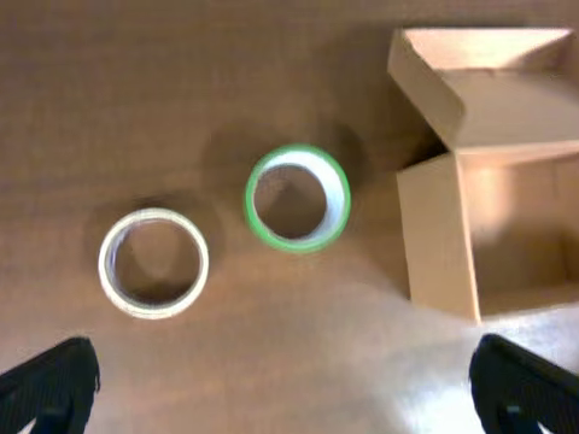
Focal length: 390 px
1. Is distance camera to the white roll @ 153,263 smaller than 20 cm?
no
2. Is distance camera to point 122,382 smaller than 20 cm?
no
3. Is distance camera to point 235,117 smaller than 50 cm?
yes
4. Is distance camera to point 82,218 smaller than 20 cm?
no
5. Is distance camera to point 395,201 smaller than 23 cm?
no
6. Is distance camera to point 534,179 smaller than 26 cm?
no
7. distance camera point 182,251
(in centimetres)
approximately 36.1 cm
